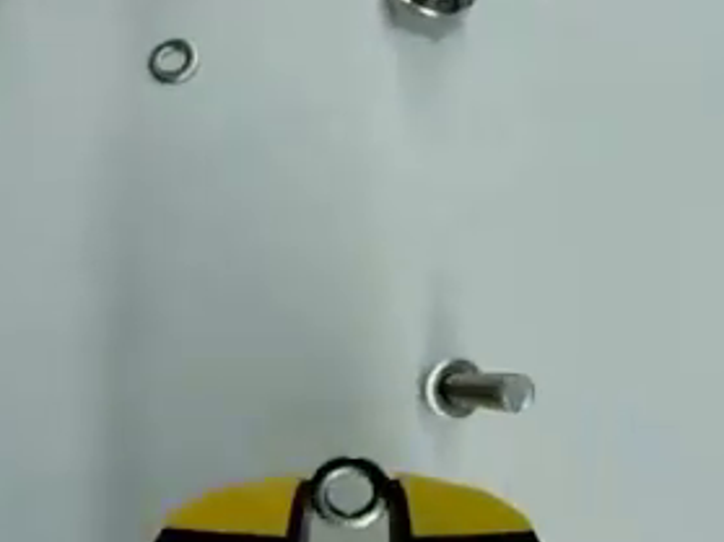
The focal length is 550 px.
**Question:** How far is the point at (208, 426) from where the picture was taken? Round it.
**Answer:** 17cm

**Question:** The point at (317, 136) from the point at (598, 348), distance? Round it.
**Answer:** 13cm

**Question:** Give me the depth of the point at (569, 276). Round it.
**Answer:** 19cm

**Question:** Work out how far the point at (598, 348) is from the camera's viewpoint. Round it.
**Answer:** 19cm

